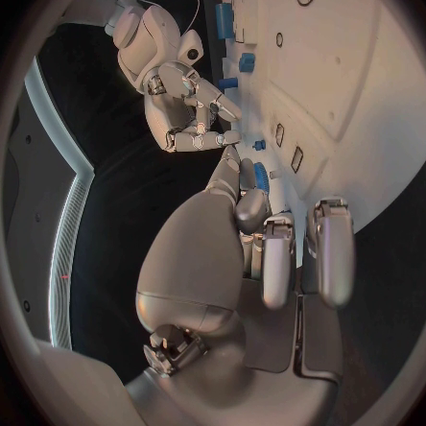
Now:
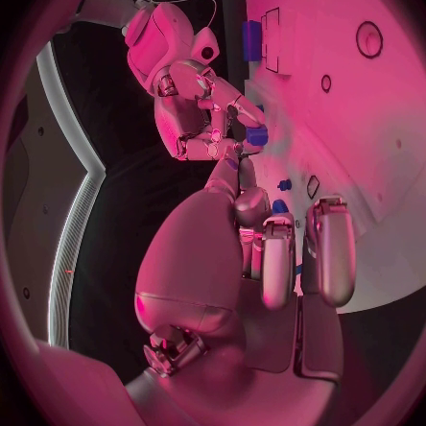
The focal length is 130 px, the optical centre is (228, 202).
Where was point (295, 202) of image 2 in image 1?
[269, 158]
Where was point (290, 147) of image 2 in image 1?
[260, 107]
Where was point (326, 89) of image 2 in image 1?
[280, 45]
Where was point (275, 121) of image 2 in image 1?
[248, 89]
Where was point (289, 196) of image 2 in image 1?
[264, 155]
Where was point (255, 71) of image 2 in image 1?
[230, 47]
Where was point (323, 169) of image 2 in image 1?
[286, 114]
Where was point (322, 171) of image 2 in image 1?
[285, 116]
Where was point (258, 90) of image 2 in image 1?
[233, 64]
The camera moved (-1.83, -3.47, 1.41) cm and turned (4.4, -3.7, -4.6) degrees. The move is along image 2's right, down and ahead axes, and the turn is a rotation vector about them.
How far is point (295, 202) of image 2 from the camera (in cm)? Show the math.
Same point in image 1: (269, 158)
Lens distortion: too large to triangulate
Estimated depth ≈ 17.7 cm
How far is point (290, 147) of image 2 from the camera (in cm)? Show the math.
Same point in image 1: (260, 107)
Lens distortion: too large to triangulate
Estimated depth ≈ 16.4 cm
